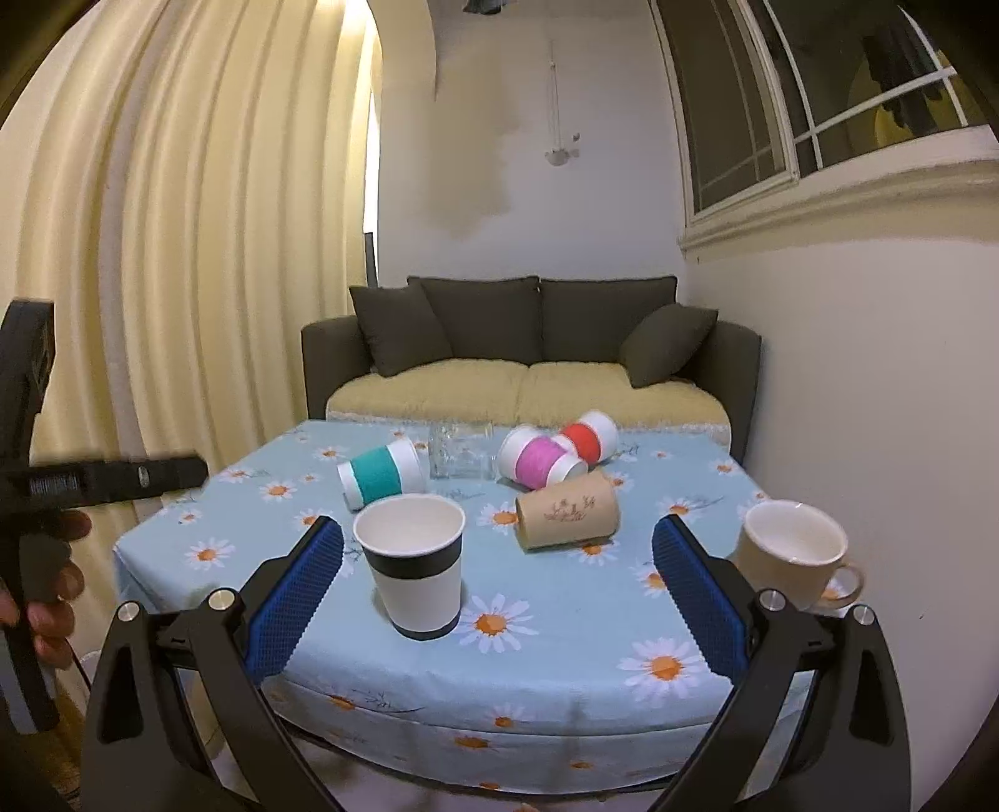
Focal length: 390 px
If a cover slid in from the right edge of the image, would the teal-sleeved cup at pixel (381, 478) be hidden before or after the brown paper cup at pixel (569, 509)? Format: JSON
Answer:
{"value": "after"}
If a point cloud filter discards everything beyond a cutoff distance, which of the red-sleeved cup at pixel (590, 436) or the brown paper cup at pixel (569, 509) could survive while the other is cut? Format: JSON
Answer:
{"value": "the brown paper cup"}
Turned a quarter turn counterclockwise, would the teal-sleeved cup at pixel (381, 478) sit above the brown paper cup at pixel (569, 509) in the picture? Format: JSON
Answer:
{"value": "no"}
